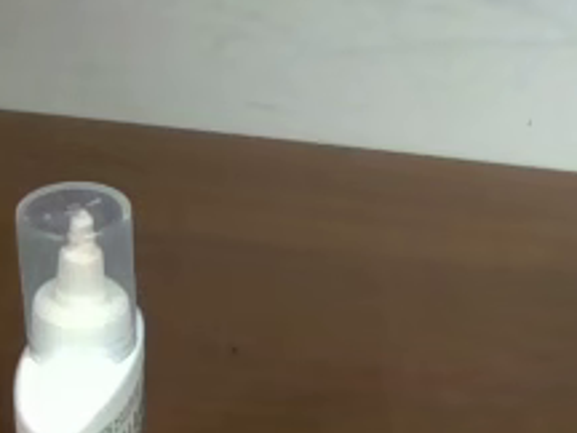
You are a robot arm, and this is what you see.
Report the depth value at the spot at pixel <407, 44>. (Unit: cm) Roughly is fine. 60 cm
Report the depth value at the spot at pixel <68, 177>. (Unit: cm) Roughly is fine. 55 cm
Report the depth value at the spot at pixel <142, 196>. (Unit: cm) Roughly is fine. 53 cm
